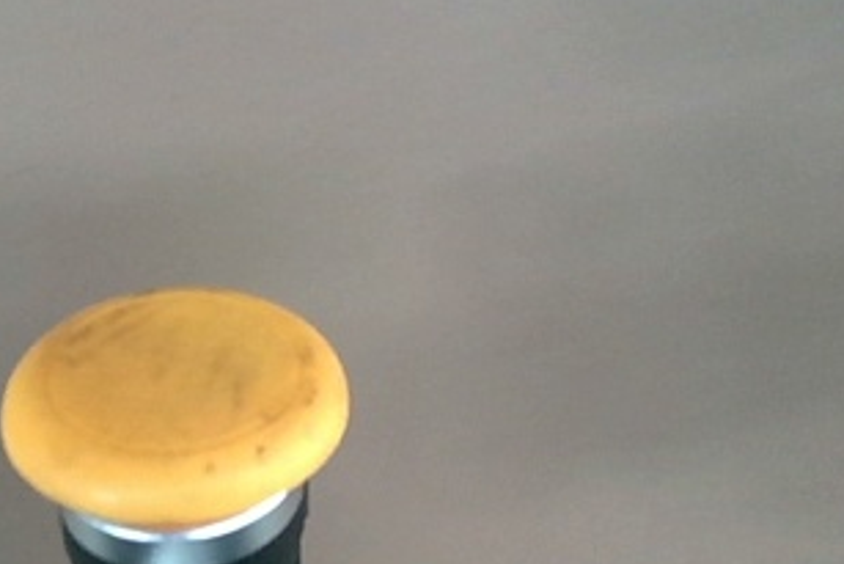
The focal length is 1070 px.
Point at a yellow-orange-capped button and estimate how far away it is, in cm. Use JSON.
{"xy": [171, 408], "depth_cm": 12.1}
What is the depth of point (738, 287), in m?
0.250
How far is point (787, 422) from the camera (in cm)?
25.8
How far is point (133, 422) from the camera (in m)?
0.119
